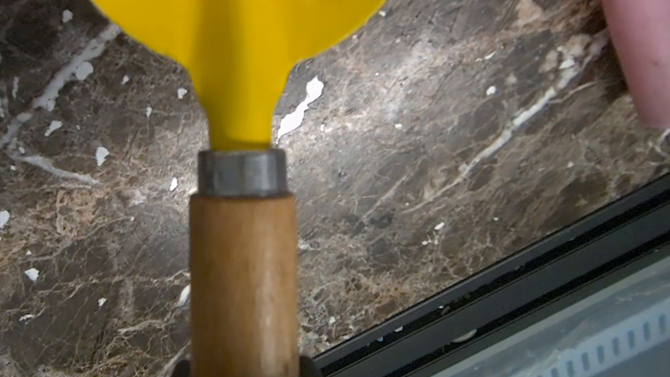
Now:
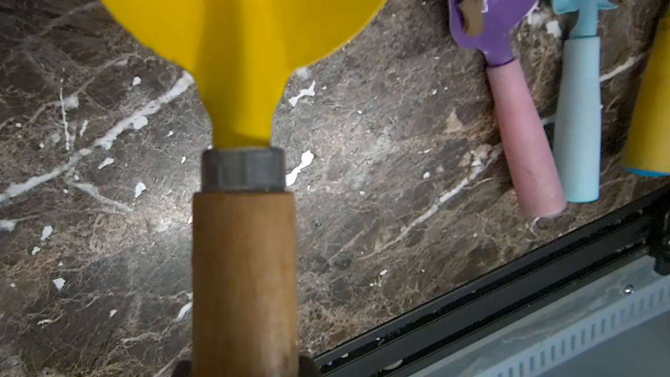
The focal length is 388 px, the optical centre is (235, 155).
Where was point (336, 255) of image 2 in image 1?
[372, 210]
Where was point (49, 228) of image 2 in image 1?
[5, 213]
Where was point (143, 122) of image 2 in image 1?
[87, 70]
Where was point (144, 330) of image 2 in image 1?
[142, 318]
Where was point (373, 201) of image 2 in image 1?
[416, 136]
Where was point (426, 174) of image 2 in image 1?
[490, 90]
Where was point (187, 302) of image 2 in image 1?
[188, 286]
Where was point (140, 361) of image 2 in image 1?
[145, 351]
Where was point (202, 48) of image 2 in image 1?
moved
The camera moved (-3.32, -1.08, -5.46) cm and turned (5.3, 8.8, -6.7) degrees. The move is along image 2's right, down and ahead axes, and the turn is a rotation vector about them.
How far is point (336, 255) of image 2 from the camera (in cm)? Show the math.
In image 1: (372, 210)
Lens distortion: small
Corrected for the turn = (372, 210) rotated by (-5.3, -8.8, 6.7) degrees = (301, 256)
Disparity in x = 301 - 336 = -35 px
Pixels from centre = 301 - 235 = 66 px
Depth = (focal length * move right - pixels from centre * move ahead) / disparity = (388 * (-3.32) - 66 * (-5.46)) / (-35) = (-1288.16 - (-360.36)) / (-35) = -927.8 / (-35) = 26.5 cm
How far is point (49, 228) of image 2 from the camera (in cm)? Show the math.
In image 1: (5, 213)
Lens distortion: small
Corrected for the turn = (5, 213) rotated by (-5.3, -8.8, 6.7) degrees = (-98, 224)
Disparity in x = -98 - 49 = -147 px
Pixels from centre = -98 - 235 = -333 px
Depth = (focal length * move right - pixels from centre * move ahead) / disparity = (388 * (-3.32) - (-333) * (-5.46)) / (-147) = (-1288.16 - 1818.18) / (-147) = -3106.34 / (-147) = 21.1 cm
